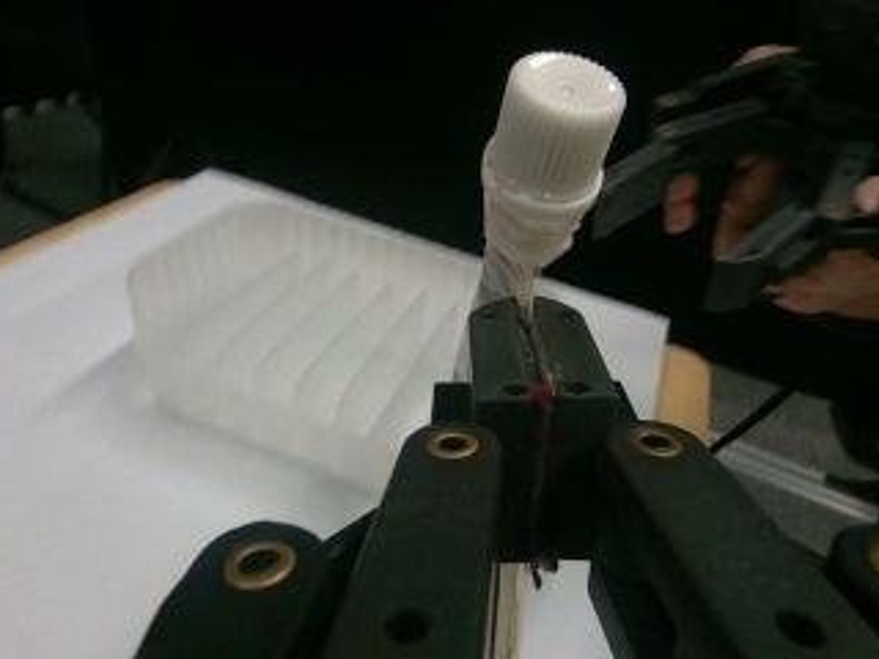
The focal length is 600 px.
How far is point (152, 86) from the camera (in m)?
1.355
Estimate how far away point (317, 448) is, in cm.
33.4
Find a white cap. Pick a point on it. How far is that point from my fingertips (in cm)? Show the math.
Where the fingertips would meet: pixel (515, 369), depth ≈ 11.4 cm
White cap: pixel (556, 116), depth ≈ 8.3 cm
Ahead = object depth − fingertip depth = 8.3 − 11.4 = -3.1 cm
Right of the fingertips ≈ 0.3 cm
Down from the fingertips ≈ -3.7 cm
Distance = √(ahead² + right² + down²) = √((-3.1)² + 0.3² + (-3.7)²) = 4.8 cm
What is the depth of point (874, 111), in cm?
22.2
